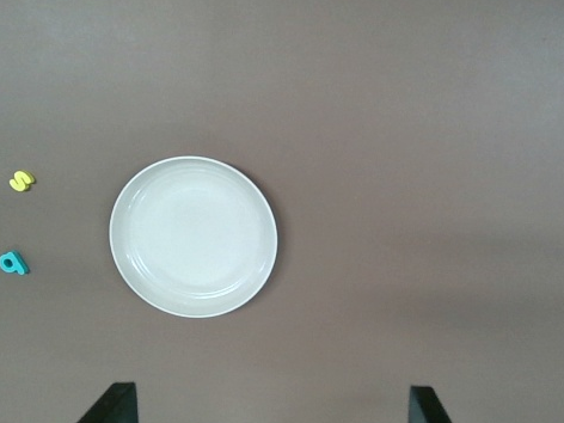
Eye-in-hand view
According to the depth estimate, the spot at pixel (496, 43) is 51.5cm from the camera.
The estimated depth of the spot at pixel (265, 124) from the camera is 54.8cm.
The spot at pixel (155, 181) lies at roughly 55.7cm from the camera.
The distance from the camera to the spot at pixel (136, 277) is 58.3cm.
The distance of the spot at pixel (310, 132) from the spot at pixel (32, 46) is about 33.0cm.
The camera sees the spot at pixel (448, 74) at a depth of 52.5cm.
